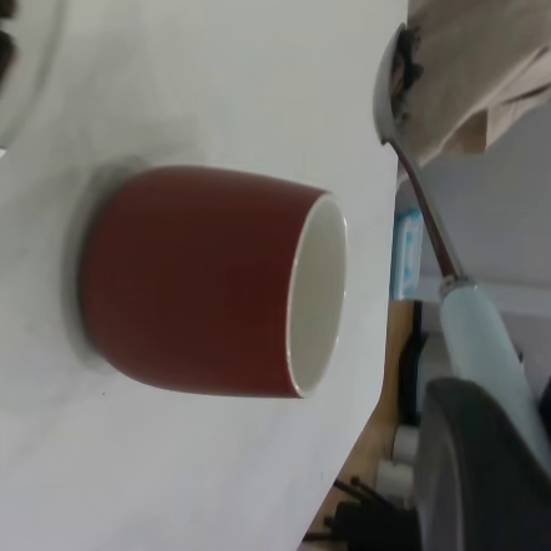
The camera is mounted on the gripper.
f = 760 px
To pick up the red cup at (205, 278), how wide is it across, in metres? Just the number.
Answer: 0.115
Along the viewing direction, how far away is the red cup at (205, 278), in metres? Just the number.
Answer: 0.270
